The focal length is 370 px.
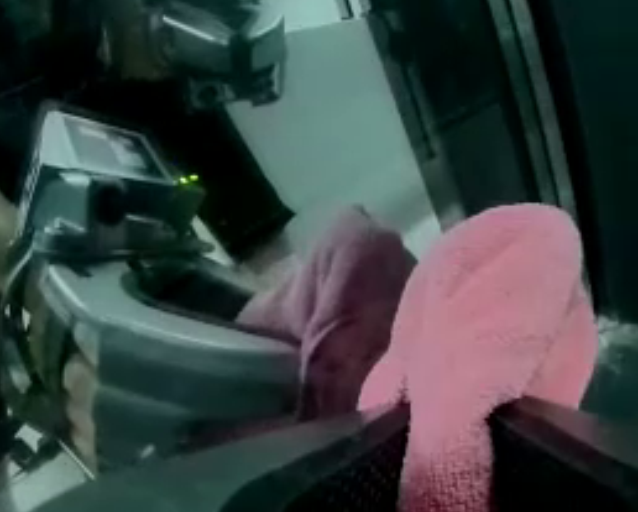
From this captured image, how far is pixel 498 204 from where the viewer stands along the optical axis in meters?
0.21

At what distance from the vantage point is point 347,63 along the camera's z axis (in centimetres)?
89.0

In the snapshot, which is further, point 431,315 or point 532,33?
point 532,33

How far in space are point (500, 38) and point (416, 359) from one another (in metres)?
0.16

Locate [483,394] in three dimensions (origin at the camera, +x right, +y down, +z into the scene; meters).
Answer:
(0.038, 0.035, 0.083)

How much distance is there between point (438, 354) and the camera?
9.4 centimetres

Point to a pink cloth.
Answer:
(488, 307)

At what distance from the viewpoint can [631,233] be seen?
14.9cm

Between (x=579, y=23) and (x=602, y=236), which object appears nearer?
(x=579, y=23)

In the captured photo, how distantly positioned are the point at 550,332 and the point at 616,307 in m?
0.15

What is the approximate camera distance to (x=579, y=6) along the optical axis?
0.11 m

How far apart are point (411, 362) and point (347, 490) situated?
3.8cm

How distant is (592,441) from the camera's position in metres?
0.06

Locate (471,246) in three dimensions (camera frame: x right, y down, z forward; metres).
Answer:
(0.043, -0.002, 0.100)

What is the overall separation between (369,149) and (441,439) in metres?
0.93

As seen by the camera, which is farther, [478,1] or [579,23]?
[478,1]

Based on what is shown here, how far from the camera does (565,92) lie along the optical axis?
14.2 cm

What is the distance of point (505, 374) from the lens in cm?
8.5
